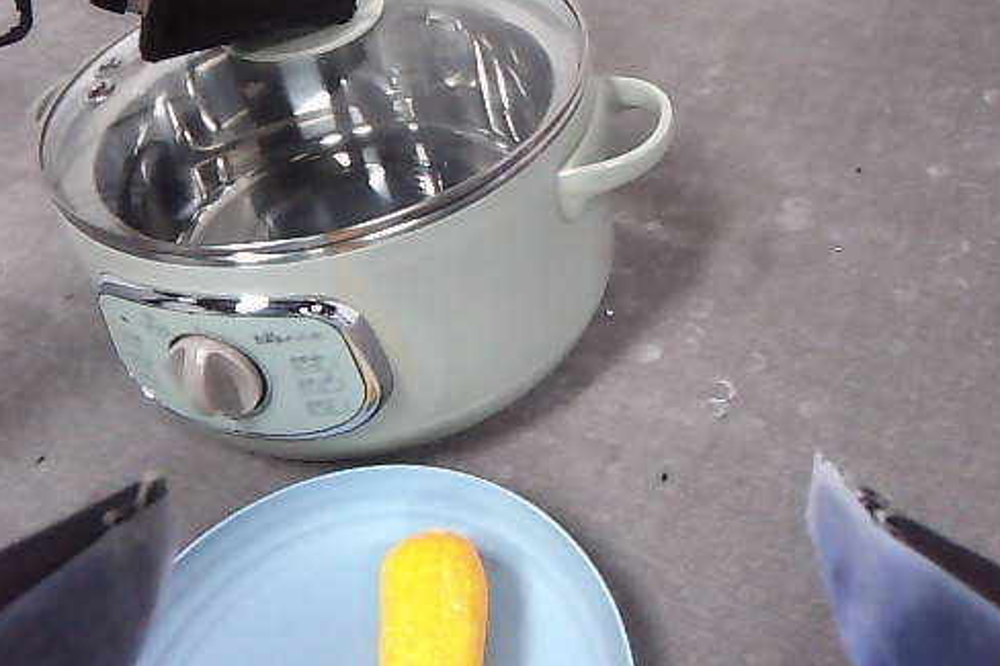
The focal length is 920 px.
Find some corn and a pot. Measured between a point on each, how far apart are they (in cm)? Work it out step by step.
Corn: pixel (435, 587), depth ≈ 33.7 cm
Pot: pixel (439, 279), depth ≈ 34.4 cm
Difference in the image plane ≈ 11.3 cm
Depth difference = 34.4 - 33.7 = 0.7 cm
Straight-line distance = √(difference in the image plane² + depth difference²) = √(11.3² + 0.7²) = 11.3 cm
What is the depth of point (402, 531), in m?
0.385
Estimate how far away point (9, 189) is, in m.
0.633
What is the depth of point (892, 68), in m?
0.583
